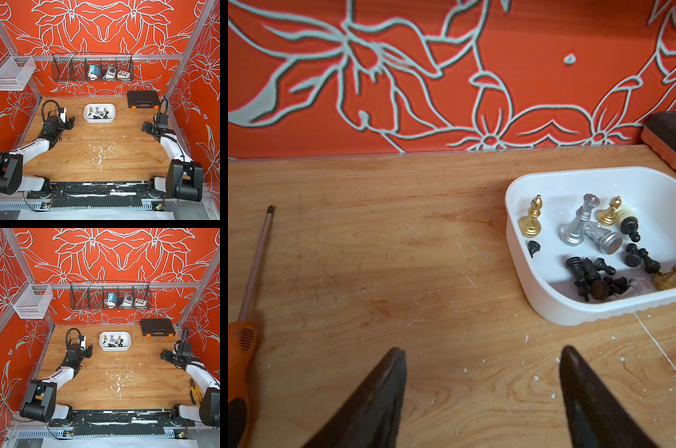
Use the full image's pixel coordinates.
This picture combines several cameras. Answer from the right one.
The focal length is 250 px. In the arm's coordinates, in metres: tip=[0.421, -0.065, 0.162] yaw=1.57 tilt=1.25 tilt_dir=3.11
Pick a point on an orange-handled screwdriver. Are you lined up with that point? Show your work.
Orange-handled screwdriver: pixel (230, 348)
Spot straight below the gripper: (463, 423)
Gap right in the image ≈ -0.184 m
Gap up in the image ≈ 0.039 m
Image right, in the arm's axes = (cos(yaw), sin(yaw)) = (cos(1.57), sin(1.57)) = (0.001, 1.000)
Image up, in the arm's axes = (-sin(yaw), cos(yaw)) = (-1.000, 0.001)
Move = gap right · image right + gap up · image up = -0.184 · (0.001, 1.000) + 0.039 · (-1.000, 0.001) = (-0.039, -0.184) m
Target = tip + move = (0.421, -0.065) + (-0.039, -0.184) = (0.382, -0.249) m
Distance to move = √((-0.039)² + (-0.184)²) = 0.188 m
Lined up (within 0.02 m)? 0.188 ≥ 0.02, so no
